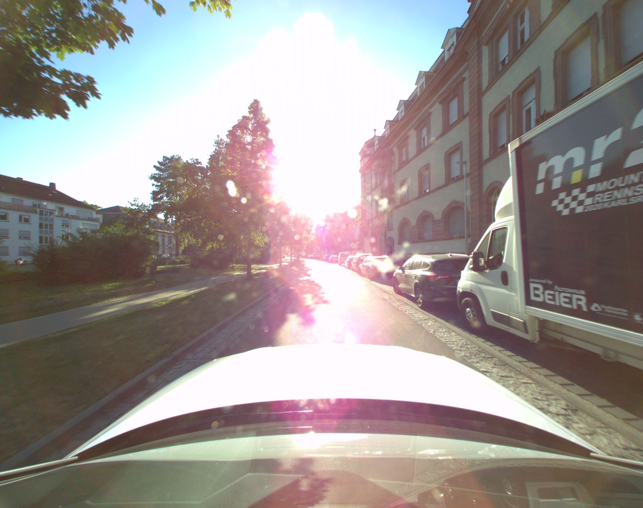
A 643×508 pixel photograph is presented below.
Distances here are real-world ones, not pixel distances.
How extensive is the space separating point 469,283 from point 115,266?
48.2 feet

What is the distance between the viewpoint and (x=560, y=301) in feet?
8.84

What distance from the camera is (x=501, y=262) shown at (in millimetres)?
3668

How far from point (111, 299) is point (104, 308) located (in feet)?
5.86

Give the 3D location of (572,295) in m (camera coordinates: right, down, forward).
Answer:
(2.60, 0.45, 2.53)

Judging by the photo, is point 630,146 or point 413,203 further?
point 413,203

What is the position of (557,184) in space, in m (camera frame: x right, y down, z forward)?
(2.54, -0.74, 2.65)

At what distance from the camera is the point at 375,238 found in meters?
34.4

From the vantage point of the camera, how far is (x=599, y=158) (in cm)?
223

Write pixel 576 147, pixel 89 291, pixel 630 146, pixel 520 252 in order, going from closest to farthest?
pixel 630 146, pixel 576 147, pixel 520 252, pixel 89 291

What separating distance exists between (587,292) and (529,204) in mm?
1174

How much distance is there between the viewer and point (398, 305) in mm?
7244

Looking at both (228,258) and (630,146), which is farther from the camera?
(228,258)

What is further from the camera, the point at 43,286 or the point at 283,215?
the point at 283,215

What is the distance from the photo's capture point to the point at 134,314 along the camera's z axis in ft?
18.5

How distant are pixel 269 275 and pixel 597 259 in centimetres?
1485

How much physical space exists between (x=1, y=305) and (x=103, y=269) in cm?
582

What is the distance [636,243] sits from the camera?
6.58 ft

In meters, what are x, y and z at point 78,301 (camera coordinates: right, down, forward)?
(-7.60, 1.47, 7.39)

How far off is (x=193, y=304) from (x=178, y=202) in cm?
2755

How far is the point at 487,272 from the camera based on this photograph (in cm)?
415

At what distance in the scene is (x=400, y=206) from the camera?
26.6 m

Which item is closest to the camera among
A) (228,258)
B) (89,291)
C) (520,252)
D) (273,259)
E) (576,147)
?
(576,147)
